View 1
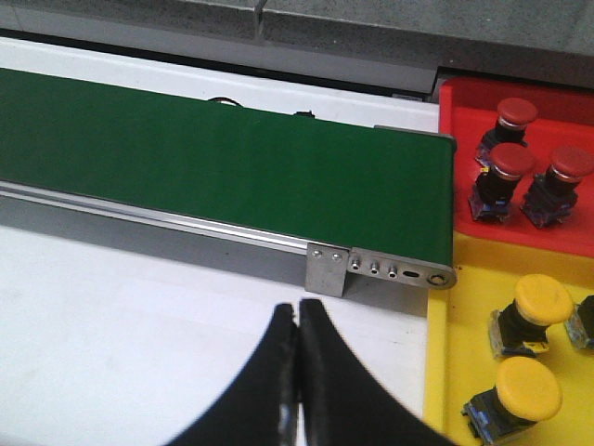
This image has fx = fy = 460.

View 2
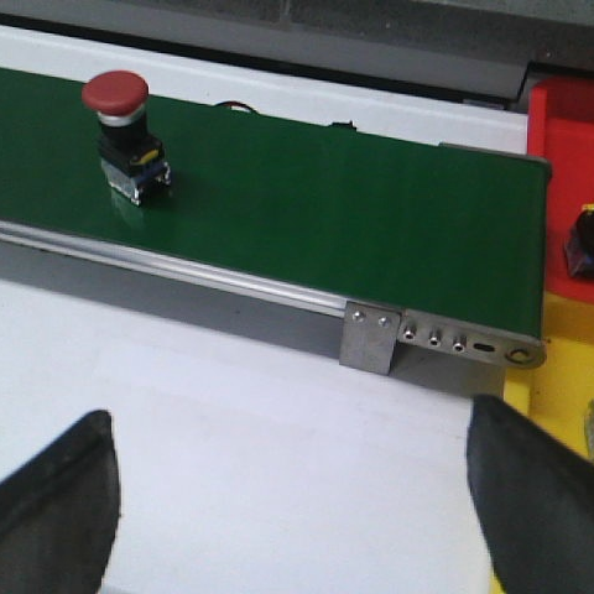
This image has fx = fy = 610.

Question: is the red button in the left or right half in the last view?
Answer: left

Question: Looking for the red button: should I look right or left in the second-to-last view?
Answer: right

